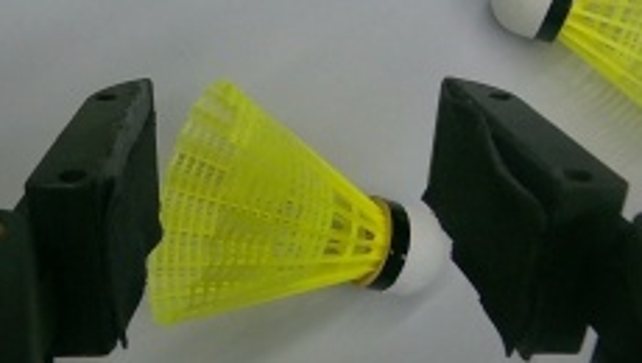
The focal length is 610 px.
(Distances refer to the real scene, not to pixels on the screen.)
<question>Can you estimate how far the spot at (283,199) is from the spot at (82,129)? Tell me briefly.</question>
<answer>Around 2.7 inches, point to point.</answer>
<question>Can you estimate how far the spot at (90,261) is from the spot at (355,308)? Tell me briefly.</question>
<answer>Around 5.0 inches, point to point.</answer>
<question>Can you estimate how far the spot at (297,20) is from the spot at (113,99)? Tell me briefly.</question>
<answer>Around 4.5 inches, point to point.</answer>
<question>Can you tell how much farther the camera is from the spot at (283,199) than from the spot at (113,99)? Tell me briefly.</question>
<answer>About 2.0 inches.</answer>
<question>Determine the additional camera distance of the spot at (355,308) over the spot at (82,129). Tell me briefly.</question>
<answer>The spot at (355,308) is farther by 4.1 inches.</answer>
<question>Give me the depth of the spot at (297,20). Tell me briefly.</question>
<answer>It's about 8.0 inches away.</answer>
<question>How far is the spot at (90,261) from where the picture was taken? Tell me briefly.</question>
<answer>About 3.0 inches from the camera.</answer>
